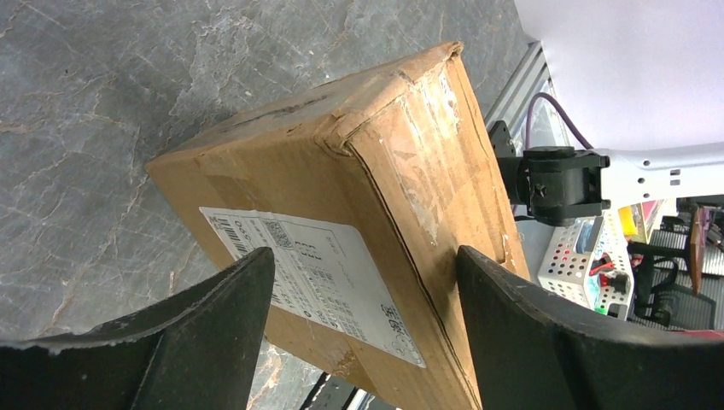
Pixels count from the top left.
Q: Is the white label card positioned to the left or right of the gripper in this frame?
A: left
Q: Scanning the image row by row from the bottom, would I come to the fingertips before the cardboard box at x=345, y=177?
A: yes
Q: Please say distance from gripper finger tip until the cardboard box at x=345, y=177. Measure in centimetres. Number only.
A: 4.9
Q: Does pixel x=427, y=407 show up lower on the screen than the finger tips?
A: yes
